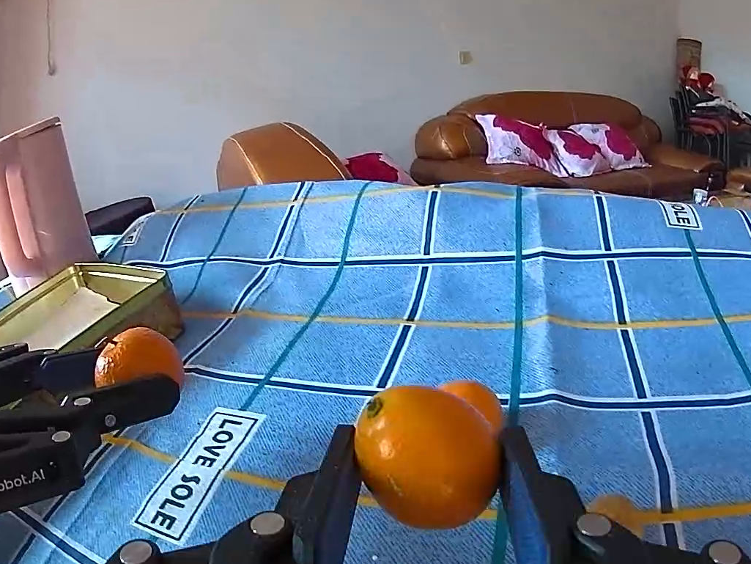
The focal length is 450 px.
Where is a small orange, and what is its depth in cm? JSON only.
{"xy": [426, 450], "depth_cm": 9.7}
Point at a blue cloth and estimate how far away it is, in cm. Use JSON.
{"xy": [695, 374], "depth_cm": 24.3}
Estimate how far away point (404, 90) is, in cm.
252.2
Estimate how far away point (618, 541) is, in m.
0.069
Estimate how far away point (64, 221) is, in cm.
41.8
